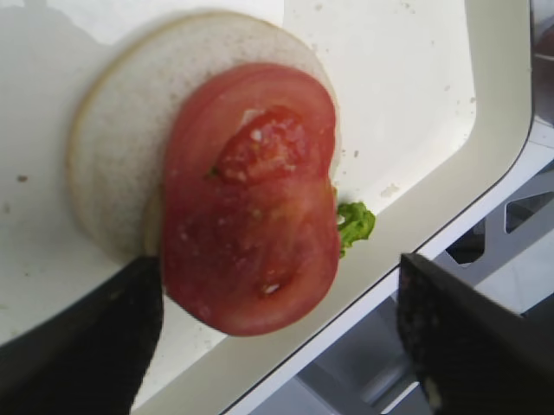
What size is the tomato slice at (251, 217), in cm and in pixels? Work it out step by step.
True span ≈ 9.0 cm
Endpoints: (251, 64), (251, 335)
Span in pixels = 335 − 64 = 271 px
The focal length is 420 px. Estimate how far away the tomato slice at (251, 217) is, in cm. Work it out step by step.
Distance from the camera = focal length × true span / span in pixels = 420 × 9.0 / 271 = 13.9 cm
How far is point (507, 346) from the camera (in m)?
0.071
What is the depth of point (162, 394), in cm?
19.5
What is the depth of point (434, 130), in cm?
21.1
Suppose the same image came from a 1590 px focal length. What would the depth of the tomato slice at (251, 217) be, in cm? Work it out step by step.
Distance from the camera = focal length × true span / span in pixels = 1590 × 9.0 / 271 = 52.8 cm
